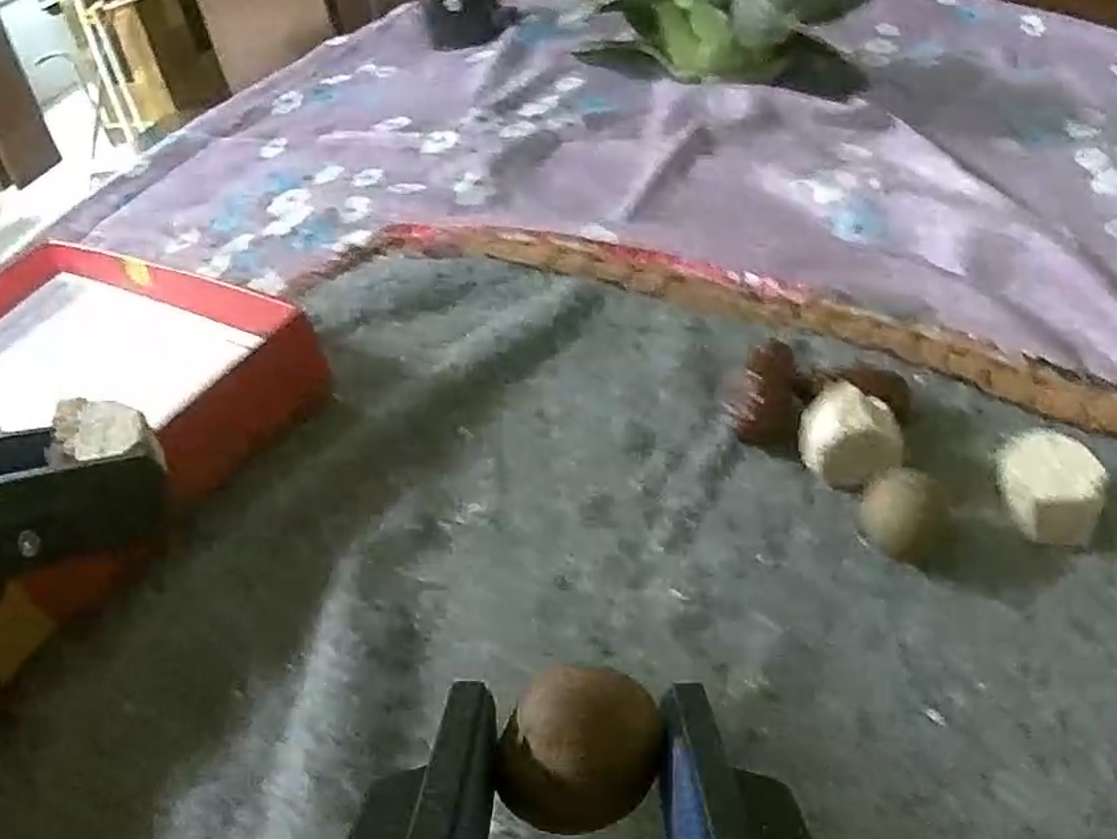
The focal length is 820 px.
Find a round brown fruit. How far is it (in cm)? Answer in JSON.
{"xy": [577, 748], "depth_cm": 10.6}
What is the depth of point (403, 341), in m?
0.277
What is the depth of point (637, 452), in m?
0.227
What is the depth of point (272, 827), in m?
0.167
